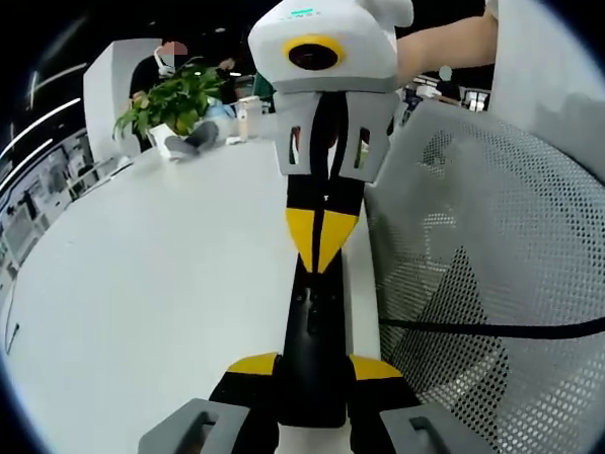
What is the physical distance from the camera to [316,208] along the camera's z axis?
0.138 meters

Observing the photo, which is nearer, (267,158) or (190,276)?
(190,276)

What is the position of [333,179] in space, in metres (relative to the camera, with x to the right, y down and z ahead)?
(0.019, -0.030, 0.131)

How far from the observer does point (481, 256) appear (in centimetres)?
13.0

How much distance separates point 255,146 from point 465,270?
557mm

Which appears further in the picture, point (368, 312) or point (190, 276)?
point (190, 276)

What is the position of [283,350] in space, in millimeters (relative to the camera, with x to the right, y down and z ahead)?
(-13, 74, 114)

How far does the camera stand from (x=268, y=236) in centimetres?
22.3

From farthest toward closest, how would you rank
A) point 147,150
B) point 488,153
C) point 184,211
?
point 147,150 → point 184,211 → point 488,153

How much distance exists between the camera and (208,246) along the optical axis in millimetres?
216

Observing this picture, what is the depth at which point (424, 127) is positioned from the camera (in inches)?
7.98

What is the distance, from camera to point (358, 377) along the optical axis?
0.070m

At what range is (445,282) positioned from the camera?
0.157 metres

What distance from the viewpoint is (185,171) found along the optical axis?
17.43 inches

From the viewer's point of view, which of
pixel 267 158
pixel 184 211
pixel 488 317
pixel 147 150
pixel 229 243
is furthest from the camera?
pixel 147 150

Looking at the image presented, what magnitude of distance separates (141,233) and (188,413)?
29.1 cm

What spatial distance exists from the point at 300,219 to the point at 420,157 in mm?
170

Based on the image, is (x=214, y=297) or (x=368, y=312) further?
(x=214, y=297)

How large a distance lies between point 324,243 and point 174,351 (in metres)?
0.138

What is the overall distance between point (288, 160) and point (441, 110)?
0.632 feet

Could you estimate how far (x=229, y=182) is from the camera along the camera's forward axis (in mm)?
353

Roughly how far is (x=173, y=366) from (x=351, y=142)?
0.635ft

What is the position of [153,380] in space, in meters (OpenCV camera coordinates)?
(-0.112, 0.105, 0.096)
